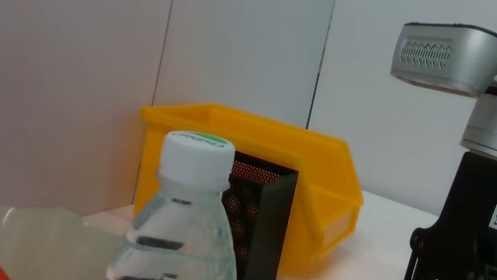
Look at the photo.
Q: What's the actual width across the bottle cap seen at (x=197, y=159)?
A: 3 cm
